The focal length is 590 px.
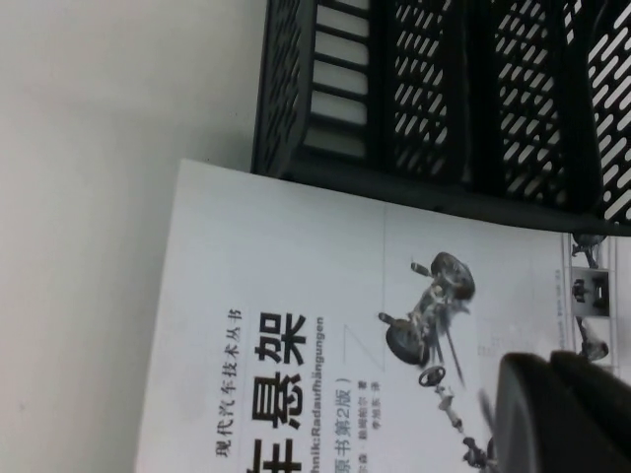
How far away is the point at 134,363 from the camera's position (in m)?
0.333

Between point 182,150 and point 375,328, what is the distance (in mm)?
180

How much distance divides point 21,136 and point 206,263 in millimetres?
159

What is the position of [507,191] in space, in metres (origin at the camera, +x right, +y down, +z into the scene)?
(0.134, -0.036, 0.409)

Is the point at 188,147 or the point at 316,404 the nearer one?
the point at 316,404

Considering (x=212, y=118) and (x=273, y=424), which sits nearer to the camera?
(x=273, y=424)

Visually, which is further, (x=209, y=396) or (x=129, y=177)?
(x=129, y=177)

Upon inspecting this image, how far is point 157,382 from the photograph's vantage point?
25.7cm

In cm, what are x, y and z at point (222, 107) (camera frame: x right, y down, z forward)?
(-6.2, -9.5, 41.3)

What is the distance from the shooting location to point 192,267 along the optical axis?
281 mm

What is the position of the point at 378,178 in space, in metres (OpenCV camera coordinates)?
(0.035, -0.035, 0.314)

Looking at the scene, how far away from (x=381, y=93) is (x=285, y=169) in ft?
0.550

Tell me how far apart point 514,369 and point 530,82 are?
38.5 cm

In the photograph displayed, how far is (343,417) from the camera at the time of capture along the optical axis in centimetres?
28.1

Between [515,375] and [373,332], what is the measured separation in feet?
0.657

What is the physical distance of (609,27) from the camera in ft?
1.381

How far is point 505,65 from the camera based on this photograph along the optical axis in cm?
44.1

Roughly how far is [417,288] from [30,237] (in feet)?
0.712

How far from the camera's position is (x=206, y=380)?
26.5cm

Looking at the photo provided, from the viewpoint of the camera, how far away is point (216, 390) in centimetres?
26.5

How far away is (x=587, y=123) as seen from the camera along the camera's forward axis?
0.412 m
